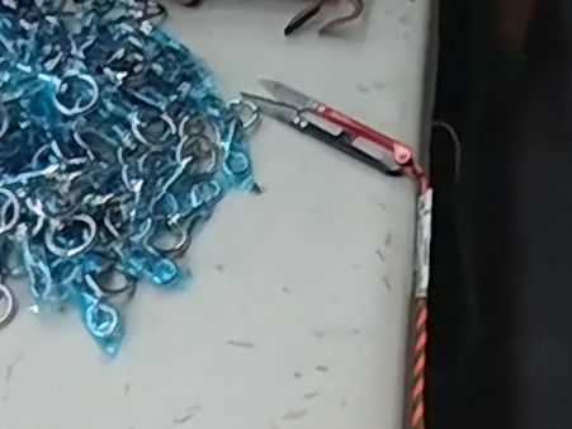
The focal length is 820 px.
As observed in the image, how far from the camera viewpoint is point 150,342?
1.200 ft

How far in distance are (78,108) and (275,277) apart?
0.433 ft

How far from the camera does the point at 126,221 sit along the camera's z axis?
392 mm

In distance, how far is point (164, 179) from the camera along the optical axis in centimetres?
40.9

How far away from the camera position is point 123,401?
0.352m

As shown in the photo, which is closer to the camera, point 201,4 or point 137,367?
point 137,367

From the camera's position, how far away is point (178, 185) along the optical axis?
408 mm

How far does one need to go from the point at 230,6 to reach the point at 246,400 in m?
0.250

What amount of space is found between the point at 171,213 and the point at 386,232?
10.5 centimetres

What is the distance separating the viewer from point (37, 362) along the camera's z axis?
1.196ft

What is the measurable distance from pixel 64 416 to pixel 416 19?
0.969ft

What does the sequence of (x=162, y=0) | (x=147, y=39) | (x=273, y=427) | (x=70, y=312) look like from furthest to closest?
1. (x=162, y=0)
2. (x=147, y=39)
3. (x=70, y=312)
4. (x=273, y=427)

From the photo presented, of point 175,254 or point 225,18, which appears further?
point 225,18

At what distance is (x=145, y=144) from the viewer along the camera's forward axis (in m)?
0.417

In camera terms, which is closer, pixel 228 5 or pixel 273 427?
pixel 273 427

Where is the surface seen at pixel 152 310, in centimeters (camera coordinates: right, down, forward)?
(-6.1, 4.4, 37.4)

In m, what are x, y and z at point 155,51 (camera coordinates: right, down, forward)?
(-0.071, -0.088, 0.445)

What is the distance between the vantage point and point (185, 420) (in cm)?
34.5

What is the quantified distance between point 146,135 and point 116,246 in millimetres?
66

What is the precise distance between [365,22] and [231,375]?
0.775ft

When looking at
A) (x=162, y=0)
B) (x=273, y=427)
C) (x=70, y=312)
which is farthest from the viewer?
(x=162, y=0)

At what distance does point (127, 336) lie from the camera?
14.47 inches

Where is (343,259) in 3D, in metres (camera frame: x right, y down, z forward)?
(0.027, 0.021, 0.383)
